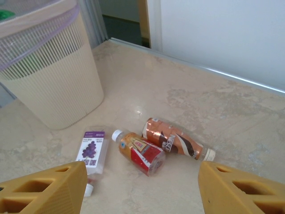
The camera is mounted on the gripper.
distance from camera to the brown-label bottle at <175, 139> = 15.0 in
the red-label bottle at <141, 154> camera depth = 14.2 in
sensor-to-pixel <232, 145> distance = 16.2 in
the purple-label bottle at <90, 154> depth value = 15.5 in
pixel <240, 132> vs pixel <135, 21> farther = Pixel <135, 21>
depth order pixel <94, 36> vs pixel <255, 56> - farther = Pixel <94, 36>
